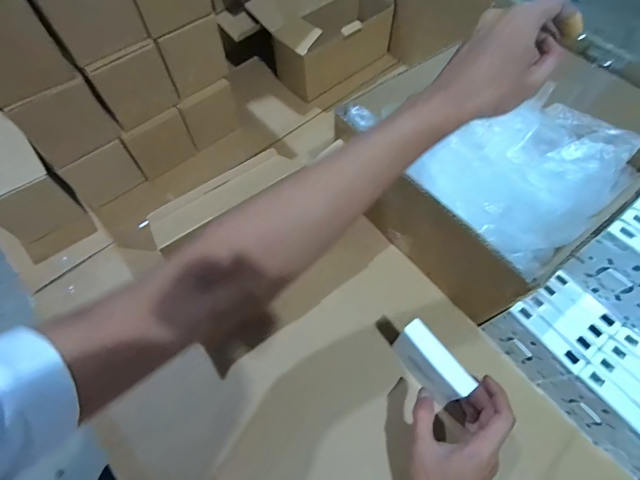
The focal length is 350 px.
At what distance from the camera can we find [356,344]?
45.0 centimetres

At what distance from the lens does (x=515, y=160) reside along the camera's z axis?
0.500 m

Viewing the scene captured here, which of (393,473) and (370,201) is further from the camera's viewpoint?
(393,473)

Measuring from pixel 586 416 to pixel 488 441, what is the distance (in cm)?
14.1

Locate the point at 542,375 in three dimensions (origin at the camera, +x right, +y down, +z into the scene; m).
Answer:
(0.261, 0.159, 0.407)

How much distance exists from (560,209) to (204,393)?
0.509 m

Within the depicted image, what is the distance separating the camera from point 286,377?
1.428ft

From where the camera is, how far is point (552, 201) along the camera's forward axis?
46.2 centimetres

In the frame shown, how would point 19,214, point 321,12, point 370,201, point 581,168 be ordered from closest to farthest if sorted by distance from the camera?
point 370,201, point 19,214, point 581,168, point 321,12

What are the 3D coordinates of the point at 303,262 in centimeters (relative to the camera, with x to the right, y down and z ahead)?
(-1.4, 2.0, 29.6)

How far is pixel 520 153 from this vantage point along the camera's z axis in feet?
1.657

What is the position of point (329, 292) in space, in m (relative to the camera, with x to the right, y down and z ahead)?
(0.014, 0.073, 0.481)

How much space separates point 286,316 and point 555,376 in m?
0.318

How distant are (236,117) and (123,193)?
0.225 meters

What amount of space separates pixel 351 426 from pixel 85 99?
1.654 feet

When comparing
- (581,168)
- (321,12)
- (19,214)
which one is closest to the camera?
(19,214)

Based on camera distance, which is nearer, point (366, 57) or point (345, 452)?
point (345, 452)

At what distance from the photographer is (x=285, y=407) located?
42.1cm

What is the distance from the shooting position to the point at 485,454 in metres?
0.327

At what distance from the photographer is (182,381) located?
419 mm

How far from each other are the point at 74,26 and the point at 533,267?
777mm

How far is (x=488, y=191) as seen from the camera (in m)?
0.459

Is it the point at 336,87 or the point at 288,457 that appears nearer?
the point at 288,457
